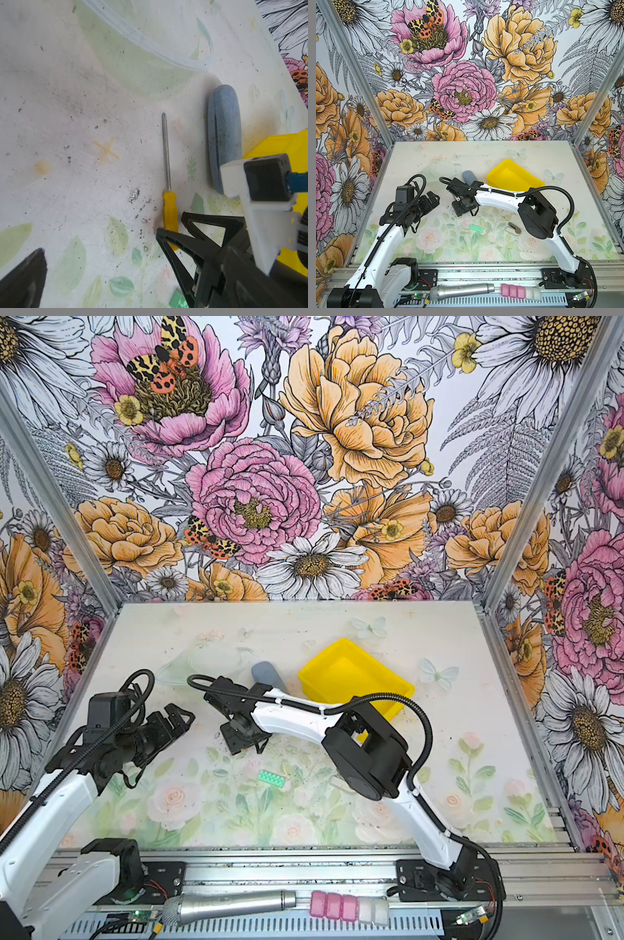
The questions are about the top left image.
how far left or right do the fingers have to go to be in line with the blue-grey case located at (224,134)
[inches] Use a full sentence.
To be in line with the blue-grey case located at (224,134), the fingertips should slide 5.2 inches to the right.
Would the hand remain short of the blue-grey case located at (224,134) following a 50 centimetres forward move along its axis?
No.
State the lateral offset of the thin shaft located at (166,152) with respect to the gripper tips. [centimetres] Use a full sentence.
The TCP must translate sideways to align with the thin shaft located at (166,152), by 4.1 centimetres to the right.
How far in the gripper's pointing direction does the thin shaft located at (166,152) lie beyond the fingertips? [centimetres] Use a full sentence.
For the fingertips to be even with the thin shaft located at (166,152), the arm must advance 15.7 centimetres.
